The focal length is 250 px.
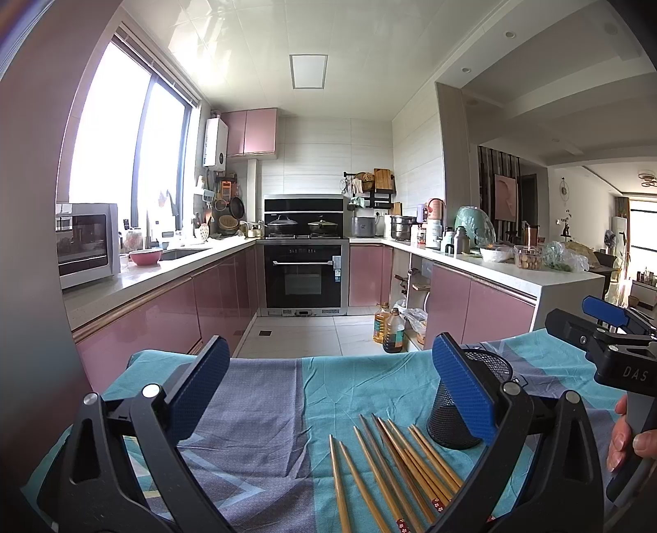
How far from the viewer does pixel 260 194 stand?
2806 mm

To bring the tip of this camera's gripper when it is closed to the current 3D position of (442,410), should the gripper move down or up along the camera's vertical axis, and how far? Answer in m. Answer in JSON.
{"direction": "down", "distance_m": 0.125}

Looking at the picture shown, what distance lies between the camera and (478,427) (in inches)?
2.47

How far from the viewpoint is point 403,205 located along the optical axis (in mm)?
2640

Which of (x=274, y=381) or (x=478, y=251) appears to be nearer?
(x=274, y=381)

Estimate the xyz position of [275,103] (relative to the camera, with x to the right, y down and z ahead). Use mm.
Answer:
(-597, -1746, 2277)

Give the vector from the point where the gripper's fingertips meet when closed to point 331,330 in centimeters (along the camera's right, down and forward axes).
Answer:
(0.4, 54.7, 209.4)

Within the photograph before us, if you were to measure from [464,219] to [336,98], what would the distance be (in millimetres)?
1780

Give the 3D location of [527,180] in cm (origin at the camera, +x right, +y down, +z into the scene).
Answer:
(336.7, -146.2, 317.6)

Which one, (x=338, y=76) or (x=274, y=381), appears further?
(x=338, y=76)

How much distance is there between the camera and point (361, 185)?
2812mm

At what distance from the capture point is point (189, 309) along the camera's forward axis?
95.7 centimetres

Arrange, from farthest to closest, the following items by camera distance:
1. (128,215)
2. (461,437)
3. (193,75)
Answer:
(193,75) > (128,215) > (461,437)

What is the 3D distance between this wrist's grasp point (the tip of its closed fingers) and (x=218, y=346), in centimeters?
5.8

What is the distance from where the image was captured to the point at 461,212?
164.0cm

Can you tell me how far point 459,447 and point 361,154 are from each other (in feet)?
10.001

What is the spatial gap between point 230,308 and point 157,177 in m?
1.228

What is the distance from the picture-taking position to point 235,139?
241.2 centimetres

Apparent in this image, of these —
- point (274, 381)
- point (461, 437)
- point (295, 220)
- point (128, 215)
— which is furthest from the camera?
point (295, 220)

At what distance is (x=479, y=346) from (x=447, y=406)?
0.268 meters

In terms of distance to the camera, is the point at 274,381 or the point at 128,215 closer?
the point at 274,381

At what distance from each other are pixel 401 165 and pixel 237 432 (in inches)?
112.93

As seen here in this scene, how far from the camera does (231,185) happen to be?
2.609m

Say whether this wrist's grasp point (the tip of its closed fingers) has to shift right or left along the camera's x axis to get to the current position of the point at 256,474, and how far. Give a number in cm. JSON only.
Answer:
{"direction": "left", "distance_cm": 7.6}

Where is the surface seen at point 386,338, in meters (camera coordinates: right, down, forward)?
(0.418, 0.548, 1.827)

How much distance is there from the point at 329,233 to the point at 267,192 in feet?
3.034

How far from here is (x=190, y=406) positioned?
6.9cm
